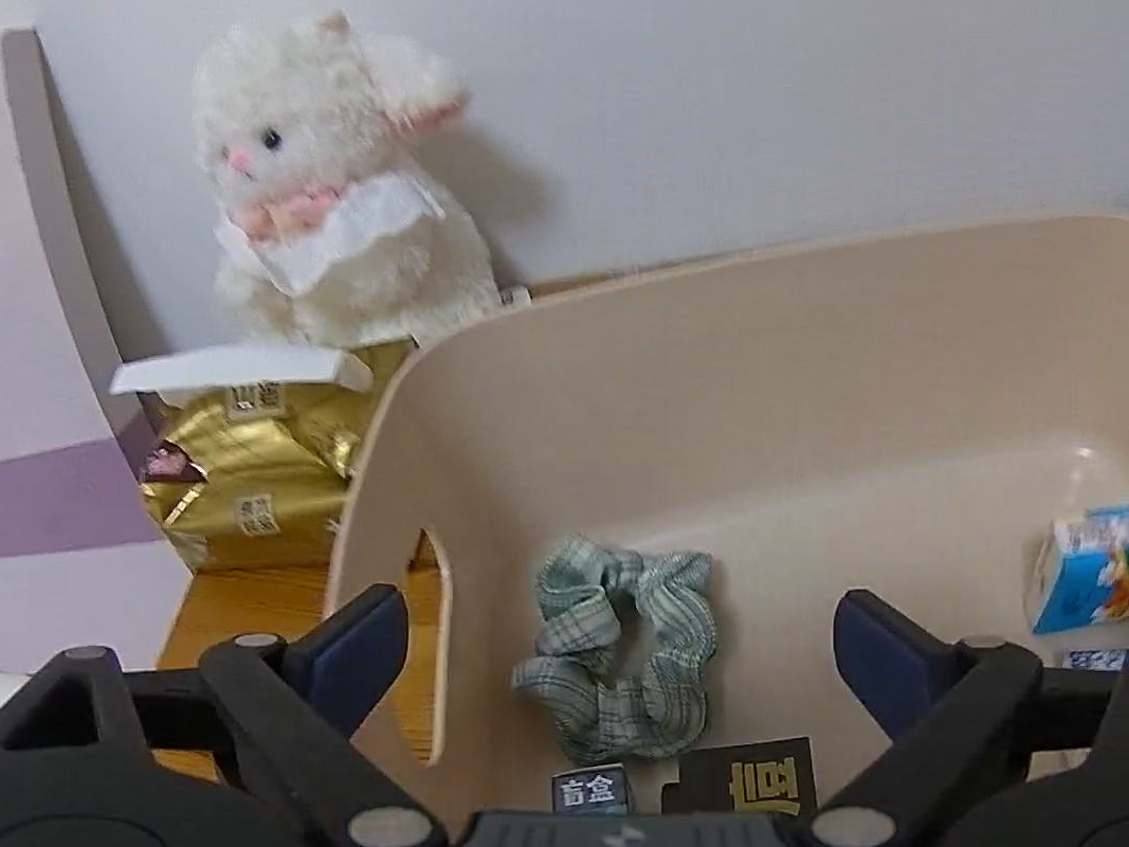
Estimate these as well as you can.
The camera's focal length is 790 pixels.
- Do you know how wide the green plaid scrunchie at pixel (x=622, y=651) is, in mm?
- 60 mm
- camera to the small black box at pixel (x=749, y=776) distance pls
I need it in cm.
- 22.8 cm
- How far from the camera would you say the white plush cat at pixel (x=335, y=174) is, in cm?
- 37.2 cm
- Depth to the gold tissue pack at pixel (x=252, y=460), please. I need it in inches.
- 13.4 in
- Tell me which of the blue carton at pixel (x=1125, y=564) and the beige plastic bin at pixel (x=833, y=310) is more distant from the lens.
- the beige plastic bin
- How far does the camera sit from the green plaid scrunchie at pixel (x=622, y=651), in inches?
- 10.7 in
